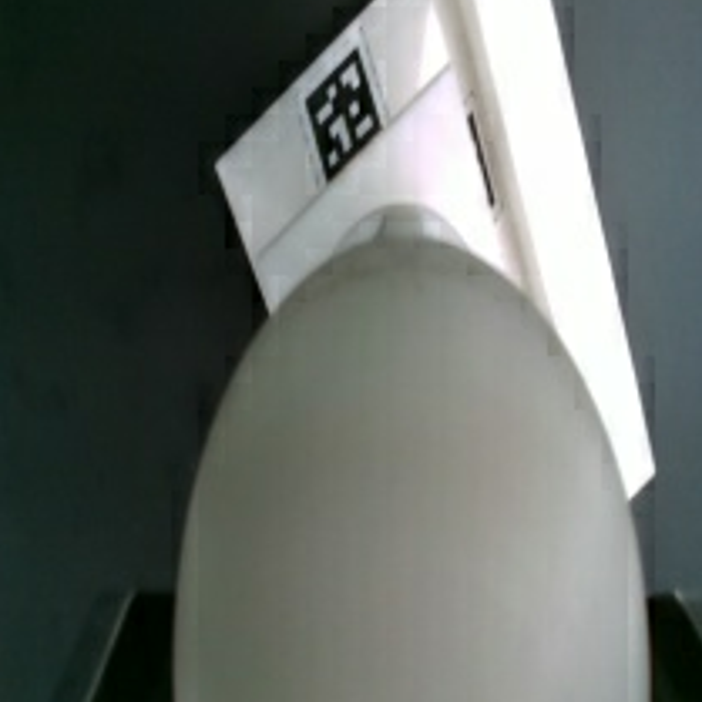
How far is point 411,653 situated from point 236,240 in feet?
0.488

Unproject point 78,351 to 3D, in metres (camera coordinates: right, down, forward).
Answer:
(-0.103, 0.000, 0.204)

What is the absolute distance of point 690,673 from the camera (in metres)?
0.081

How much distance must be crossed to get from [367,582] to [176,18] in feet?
0.509

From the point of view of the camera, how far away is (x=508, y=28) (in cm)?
15.7

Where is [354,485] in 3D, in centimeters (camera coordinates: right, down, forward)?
(0.0, 1.0, 6.8)

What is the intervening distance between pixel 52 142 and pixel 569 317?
18.2cm

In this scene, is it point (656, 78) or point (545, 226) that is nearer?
point (545, 226)

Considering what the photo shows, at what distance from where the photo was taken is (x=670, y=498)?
0.223 meters

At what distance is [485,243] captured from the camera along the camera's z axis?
165mm

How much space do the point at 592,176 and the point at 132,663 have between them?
0.180 metres

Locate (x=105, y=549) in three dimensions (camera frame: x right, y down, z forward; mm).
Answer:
(-99, 45, 219)

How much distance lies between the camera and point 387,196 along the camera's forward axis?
0.539 ft

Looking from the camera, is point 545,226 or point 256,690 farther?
point 545,226

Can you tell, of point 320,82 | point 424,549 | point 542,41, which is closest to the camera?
point 424,549

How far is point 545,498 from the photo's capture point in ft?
0.222

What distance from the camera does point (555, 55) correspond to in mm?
159

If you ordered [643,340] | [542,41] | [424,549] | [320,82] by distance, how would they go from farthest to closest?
[643,340] > [320,82] > [542,41] > [424,549]

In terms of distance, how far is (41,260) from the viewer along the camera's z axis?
0.197 m

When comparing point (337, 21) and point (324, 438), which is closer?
point (324, 438)

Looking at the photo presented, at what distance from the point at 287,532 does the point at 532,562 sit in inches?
1.23

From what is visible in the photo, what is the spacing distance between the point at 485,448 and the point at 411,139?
0.103 meters

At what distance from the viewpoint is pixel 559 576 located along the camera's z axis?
6.6 centimetres
